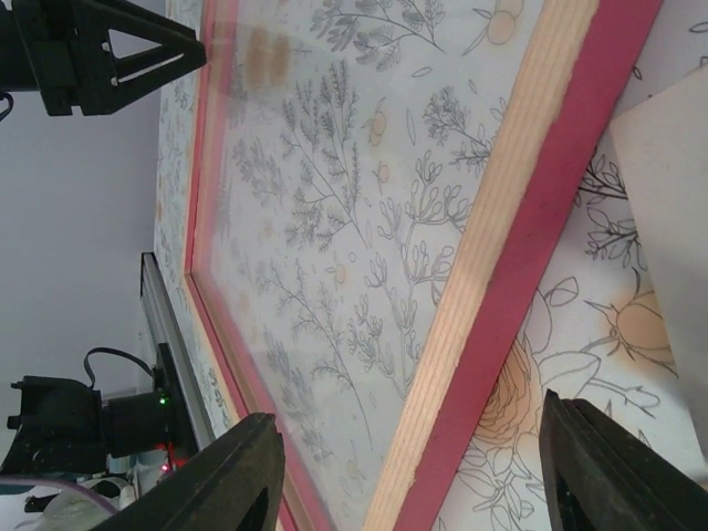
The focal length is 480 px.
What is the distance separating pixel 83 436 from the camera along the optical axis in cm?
47.8

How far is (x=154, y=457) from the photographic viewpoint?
0.611 m

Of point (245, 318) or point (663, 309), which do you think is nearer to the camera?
point (663, 309)

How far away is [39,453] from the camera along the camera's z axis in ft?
1.519

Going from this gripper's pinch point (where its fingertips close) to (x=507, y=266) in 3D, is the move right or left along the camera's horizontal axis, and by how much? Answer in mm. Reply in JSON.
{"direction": "right", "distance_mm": 26}

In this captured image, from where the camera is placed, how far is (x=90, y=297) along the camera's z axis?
0.773 m

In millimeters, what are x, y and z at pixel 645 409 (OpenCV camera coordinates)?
(65, 32, 99)

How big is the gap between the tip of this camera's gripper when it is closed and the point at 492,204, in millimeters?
57

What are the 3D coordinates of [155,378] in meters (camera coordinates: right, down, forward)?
(-0.240, 0.138, 0.601)

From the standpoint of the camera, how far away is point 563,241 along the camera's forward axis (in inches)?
4.60

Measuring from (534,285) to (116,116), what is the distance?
2.225 feet

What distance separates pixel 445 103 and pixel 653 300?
91 millimetres

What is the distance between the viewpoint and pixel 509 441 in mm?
134

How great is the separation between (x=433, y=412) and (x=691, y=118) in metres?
0.097

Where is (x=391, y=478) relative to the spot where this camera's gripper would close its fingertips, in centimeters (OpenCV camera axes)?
(0.1, 3.8, 6.5)

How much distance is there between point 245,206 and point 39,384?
12.15 inches

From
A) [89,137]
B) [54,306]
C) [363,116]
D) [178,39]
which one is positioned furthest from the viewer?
[54,306]

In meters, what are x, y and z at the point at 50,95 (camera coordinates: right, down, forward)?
(-0.186, -0.104, 0.310)

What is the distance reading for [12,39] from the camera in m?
0.305

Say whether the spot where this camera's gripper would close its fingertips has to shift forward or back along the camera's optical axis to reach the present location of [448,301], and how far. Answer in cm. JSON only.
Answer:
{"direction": "forward", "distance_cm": 3.3}

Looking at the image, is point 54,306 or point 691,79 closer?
point 691,79

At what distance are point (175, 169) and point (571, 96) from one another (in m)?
0.521

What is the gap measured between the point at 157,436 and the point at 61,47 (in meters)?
0.387

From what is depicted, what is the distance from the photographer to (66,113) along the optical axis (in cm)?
31.9

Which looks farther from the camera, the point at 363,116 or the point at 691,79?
the point at 363,116

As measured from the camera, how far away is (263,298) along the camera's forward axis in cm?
31.2

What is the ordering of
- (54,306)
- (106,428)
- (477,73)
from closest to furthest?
(477,73)
(106,428)
(54,306)
